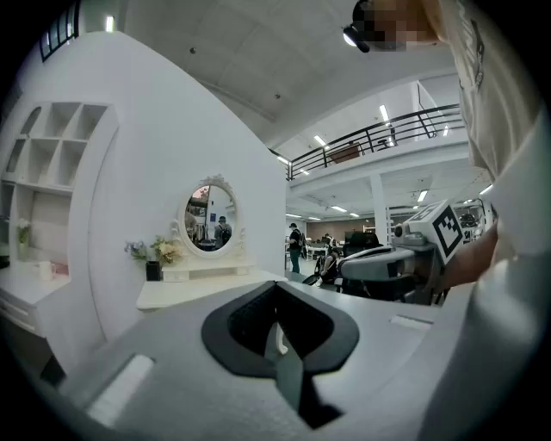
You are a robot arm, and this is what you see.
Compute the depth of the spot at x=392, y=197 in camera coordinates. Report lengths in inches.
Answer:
133.4 in, roughly.
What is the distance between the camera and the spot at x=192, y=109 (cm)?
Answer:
It's about 95.7 cm away.
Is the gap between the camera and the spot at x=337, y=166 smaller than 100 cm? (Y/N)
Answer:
N
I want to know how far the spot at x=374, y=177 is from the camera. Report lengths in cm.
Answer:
233.8 cm or so.
